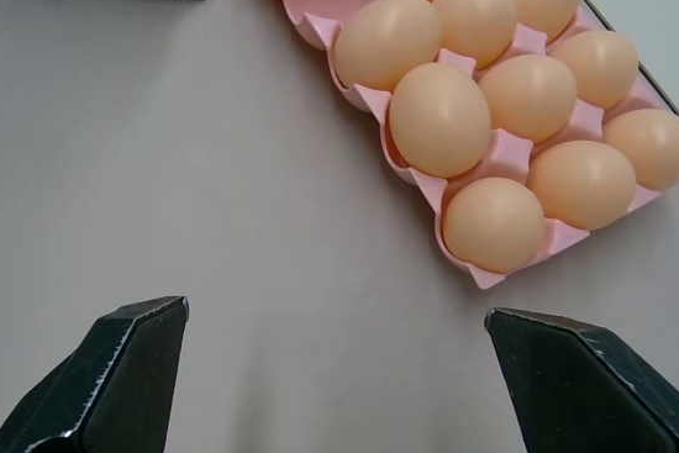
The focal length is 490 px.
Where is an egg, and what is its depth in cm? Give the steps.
Location: (440, 120)
Endpoints: (439, 64), (439, 175)
Apparent size = 175 - 64 = 111 px
Physical size: about 4.6 cm
Depth = focal length * physical size / apparent size = 490 * 4.6 / 111 = 20.3 cm
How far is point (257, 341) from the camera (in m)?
0.196
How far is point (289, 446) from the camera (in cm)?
18.2
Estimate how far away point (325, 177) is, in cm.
23.2
